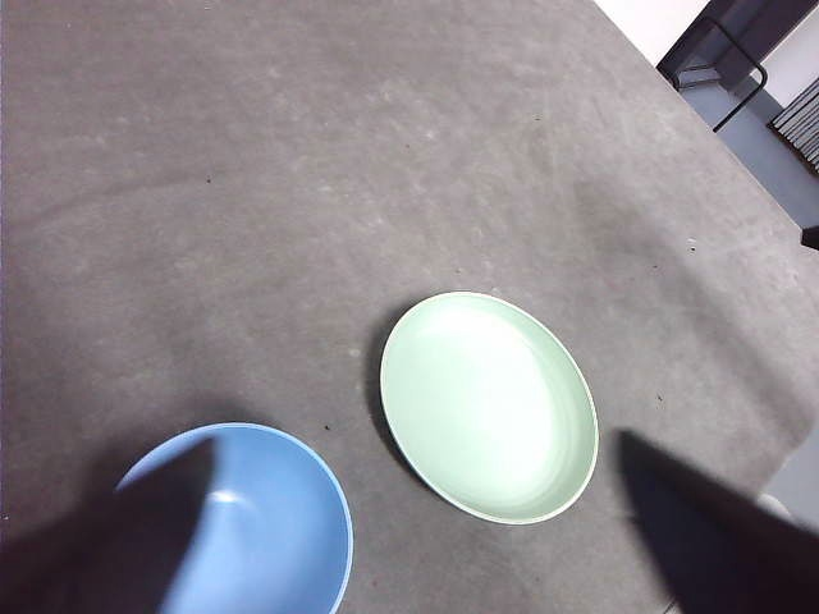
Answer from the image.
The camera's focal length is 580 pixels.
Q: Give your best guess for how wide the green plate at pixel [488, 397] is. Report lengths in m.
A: About 0.198 m
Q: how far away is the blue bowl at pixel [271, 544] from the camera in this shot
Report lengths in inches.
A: About 14.4 in
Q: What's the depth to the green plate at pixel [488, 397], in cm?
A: About 50.0 cm
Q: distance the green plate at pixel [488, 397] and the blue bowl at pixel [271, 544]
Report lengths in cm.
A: About 21.4 cm
